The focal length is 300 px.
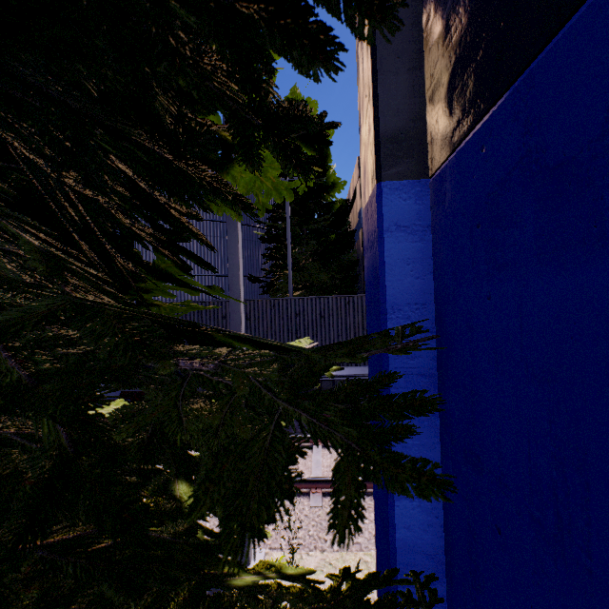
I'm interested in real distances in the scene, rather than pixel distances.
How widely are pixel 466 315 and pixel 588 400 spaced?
1.06 metres

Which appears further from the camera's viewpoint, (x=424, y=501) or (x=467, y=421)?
(x=424, y=501)

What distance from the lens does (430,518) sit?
9.48 ft

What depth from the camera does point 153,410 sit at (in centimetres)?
104

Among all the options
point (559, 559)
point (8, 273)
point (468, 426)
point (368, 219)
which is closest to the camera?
point (8, 273)

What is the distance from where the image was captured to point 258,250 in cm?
1889

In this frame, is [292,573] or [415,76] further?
[415,76]

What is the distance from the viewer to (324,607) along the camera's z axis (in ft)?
6.95

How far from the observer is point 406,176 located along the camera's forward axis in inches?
115

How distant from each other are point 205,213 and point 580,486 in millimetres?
18050

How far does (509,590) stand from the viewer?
1.87 metres

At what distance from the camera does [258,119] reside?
0.90 m

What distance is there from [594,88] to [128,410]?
291cm

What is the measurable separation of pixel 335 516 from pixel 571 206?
1560 millimetres

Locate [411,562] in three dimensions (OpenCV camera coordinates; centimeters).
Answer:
(102, 245, 289)

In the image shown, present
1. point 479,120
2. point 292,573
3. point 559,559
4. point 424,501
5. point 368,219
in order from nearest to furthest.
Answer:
point 559,559
point 479,120
point 292,573
point 424,501
point 368,219

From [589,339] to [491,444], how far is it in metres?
1.09

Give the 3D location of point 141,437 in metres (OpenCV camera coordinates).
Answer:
(-1.04, 0.84, 1.93)

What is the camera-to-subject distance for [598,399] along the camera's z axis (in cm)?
122

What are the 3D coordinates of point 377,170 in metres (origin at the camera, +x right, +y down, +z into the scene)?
(0.71, -1.31, 2.97)

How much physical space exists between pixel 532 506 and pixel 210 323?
9907 millimetres

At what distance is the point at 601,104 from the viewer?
1.16 m
